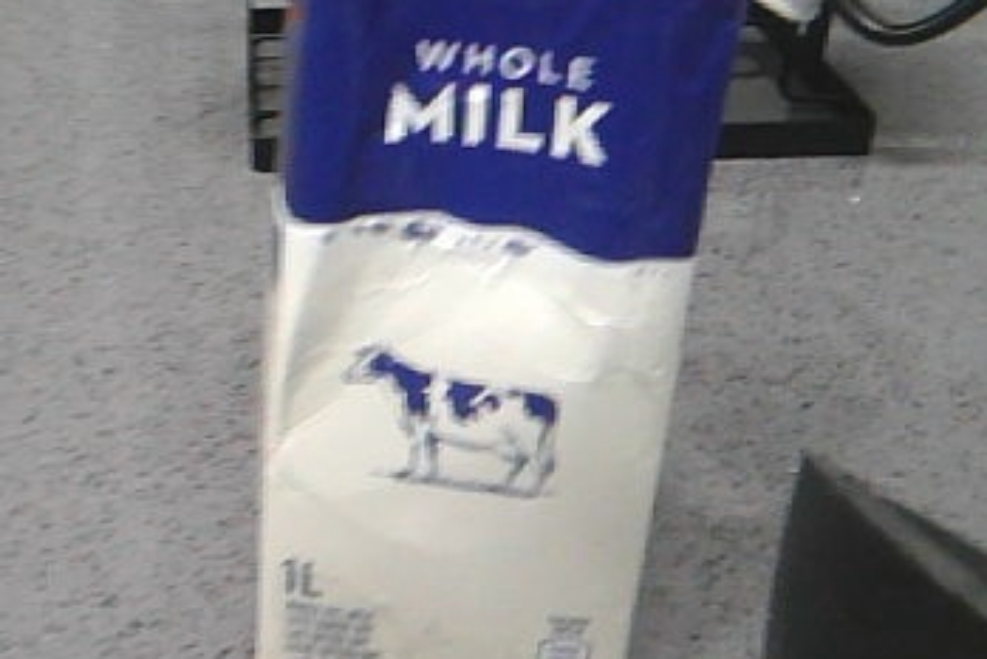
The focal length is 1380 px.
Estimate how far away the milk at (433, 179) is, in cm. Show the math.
Physical span ≈ 6.7 cm
Opposite edges: (285, 173), (704, 192)
Span in pixels = √((704 − 285)² + (192 − 173)²) = 419 px
Depth = focal length × physical span ÷ span in pixels = 1380 × 6.7 ÷ 419 = 22.1 cm
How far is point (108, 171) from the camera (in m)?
0.502
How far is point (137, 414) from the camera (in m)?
0.378
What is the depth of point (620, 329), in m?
0.231
